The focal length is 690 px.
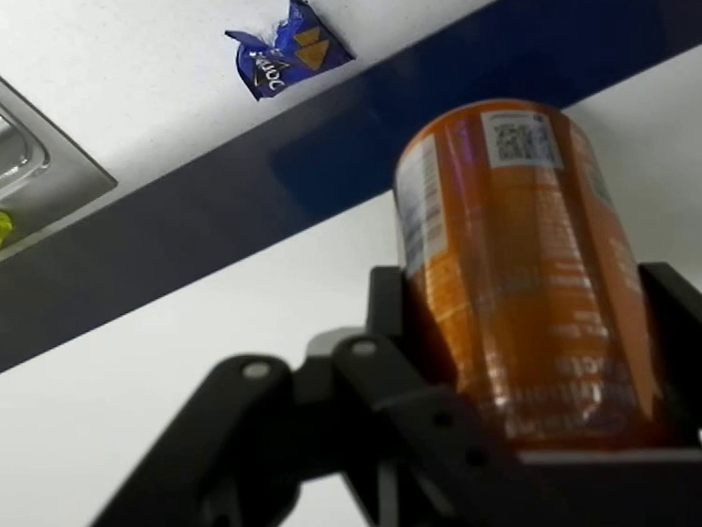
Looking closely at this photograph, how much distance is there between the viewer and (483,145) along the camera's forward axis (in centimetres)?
15.6

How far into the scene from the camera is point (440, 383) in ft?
0.426

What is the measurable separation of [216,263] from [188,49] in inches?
28.11

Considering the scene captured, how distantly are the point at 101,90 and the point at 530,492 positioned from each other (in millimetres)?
924

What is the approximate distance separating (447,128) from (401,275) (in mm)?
39

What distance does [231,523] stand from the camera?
0.325ft

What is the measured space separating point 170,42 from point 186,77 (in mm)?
51

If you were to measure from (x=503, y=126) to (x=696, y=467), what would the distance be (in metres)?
0.090

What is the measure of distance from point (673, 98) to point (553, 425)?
0.116m

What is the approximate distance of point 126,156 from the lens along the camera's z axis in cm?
98.2

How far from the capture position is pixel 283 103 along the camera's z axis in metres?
0.927

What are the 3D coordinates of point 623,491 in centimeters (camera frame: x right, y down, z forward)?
(3.6, 3.0, 9.0)

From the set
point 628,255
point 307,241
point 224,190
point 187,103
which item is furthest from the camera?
point 187,103

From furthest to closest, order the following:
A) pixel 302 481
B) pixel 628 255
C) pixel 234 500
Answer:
pixel 628 255, pixel 302 481, pixel 234 500

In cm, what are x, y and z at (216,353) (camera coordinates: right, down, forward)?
(-4.7, 3.2, 24.6)

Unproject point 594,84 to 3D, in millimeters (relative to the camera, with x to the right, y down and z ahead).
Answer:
(67, -49, 184)

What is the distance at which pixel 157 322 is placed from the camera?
23.3cm

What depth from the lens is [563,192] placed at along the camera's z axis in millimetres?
147

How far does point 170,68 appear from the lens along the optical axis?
0.882 metres

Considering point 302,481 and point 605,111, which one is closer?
point 302,481

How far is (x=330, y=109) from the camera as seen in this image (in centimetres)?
23.9

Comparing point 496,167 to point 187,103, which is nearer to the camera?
point 496,167

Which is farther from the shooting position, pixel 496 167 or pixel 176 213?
pixel 176 213
